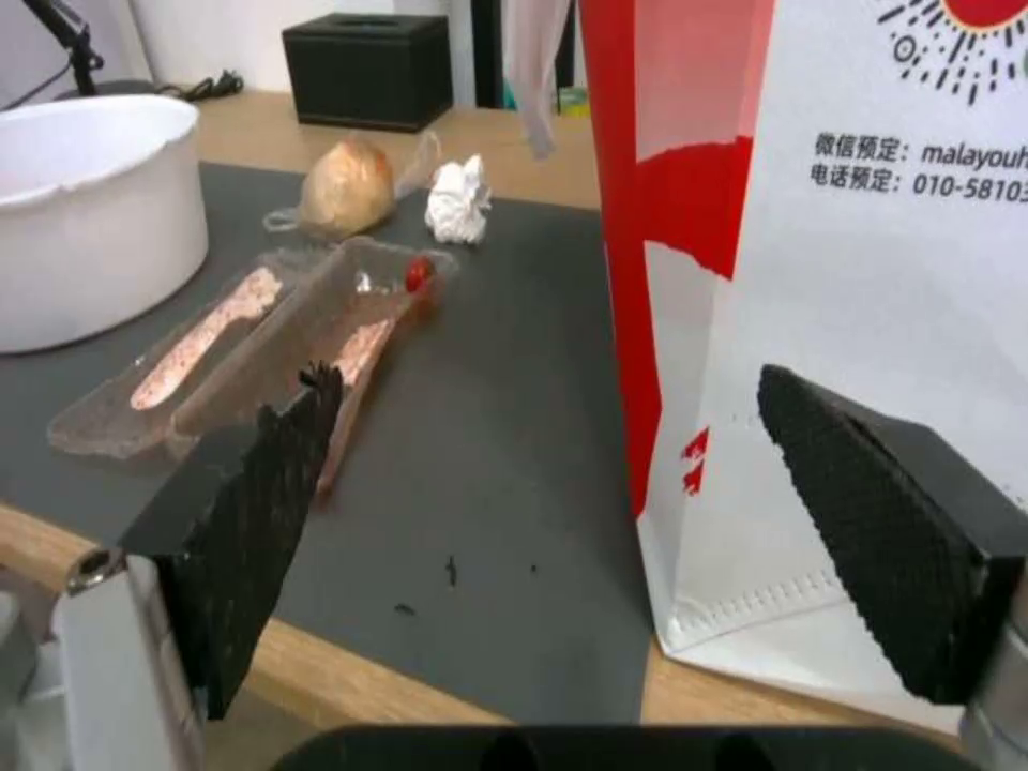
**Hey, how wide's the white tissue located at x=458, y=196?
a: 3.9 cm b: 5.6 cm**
b

